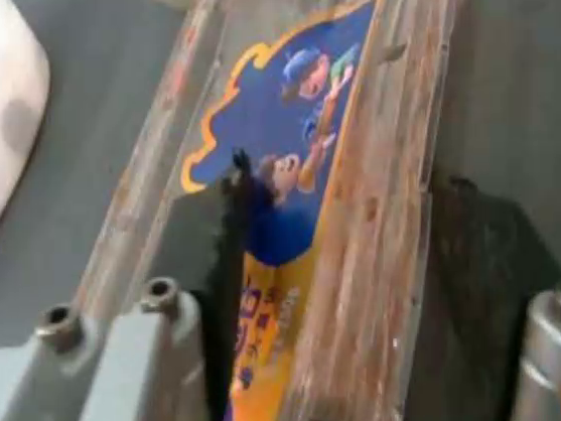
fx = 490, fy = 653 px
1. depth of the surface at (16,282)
The surface at (16,282) sits about 22.9 cm away.
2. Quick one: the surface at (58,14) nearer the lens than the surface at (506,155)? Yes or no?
no
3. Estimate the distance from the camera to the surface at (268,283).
Somewhere near 12.1 cm.
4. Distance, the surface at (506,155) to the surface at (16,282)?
Somewhere around 21.1 cm.
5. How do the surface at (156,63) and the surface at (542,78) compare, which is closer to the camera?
It's the surface at (542,78).
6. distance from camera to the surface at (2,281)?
23.6 cm.
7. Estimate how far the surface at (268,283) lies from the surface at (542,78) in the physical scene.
That's roughly 7.9 cm.
